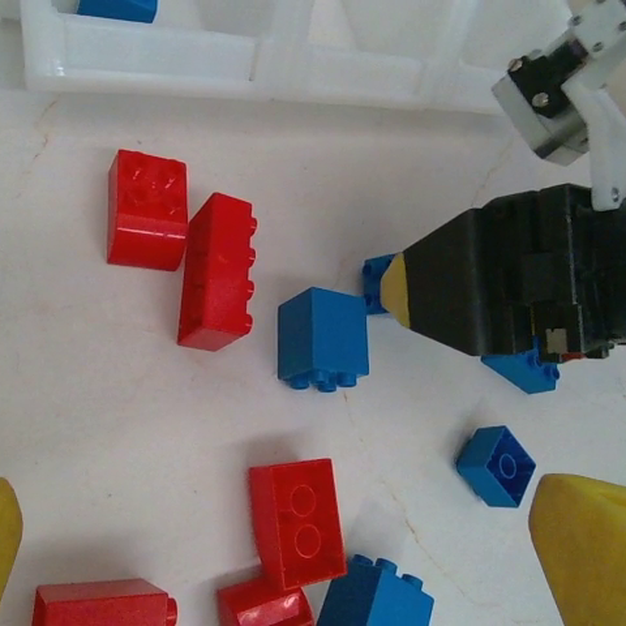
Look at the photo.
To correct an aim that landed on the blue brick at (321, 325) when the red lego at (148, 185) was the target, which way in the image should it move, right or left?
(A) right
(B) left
B
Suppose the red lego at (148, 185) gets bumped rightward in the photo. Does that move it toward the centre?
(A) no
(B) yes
B
